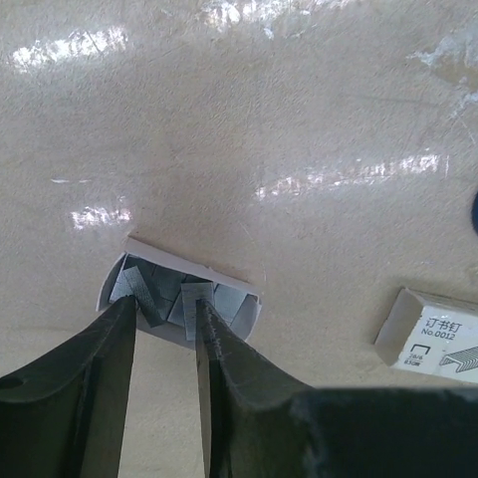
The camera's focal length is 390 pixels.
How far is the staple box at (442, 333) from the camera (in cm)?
16.2
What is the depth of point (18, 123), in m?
0.139
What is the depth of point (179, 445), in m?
0.201
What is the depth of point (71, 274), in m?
0.163
